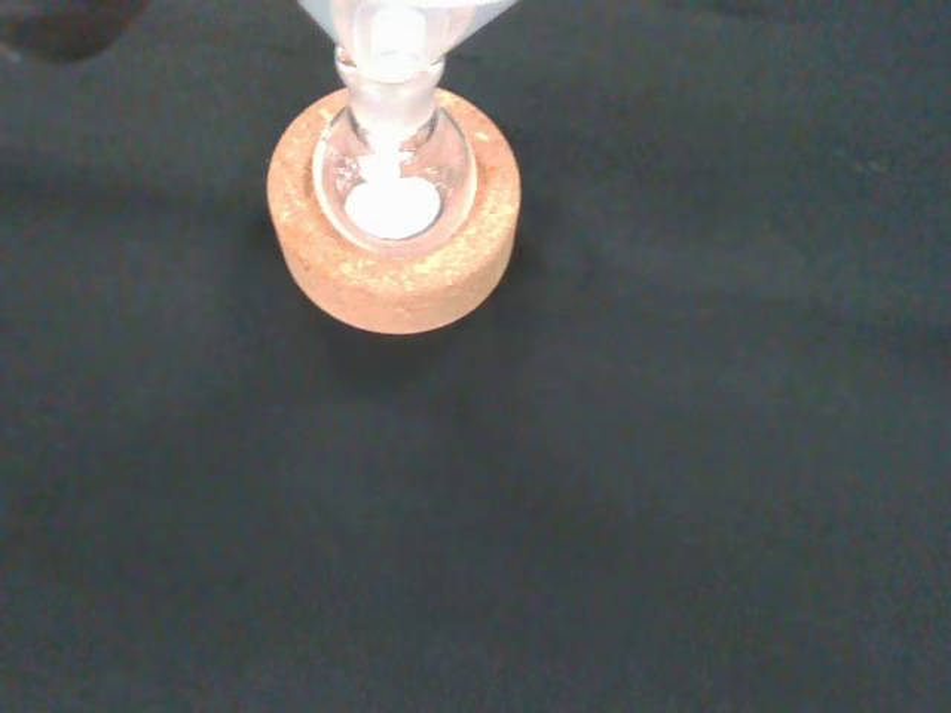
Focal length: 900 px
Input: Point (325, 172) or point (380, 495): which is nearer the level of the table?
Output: point (380, 495)
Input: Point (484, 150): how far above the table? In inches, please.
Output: roughly 1 inch
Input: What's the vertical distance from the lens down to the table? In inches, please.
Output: roughly 11 inches
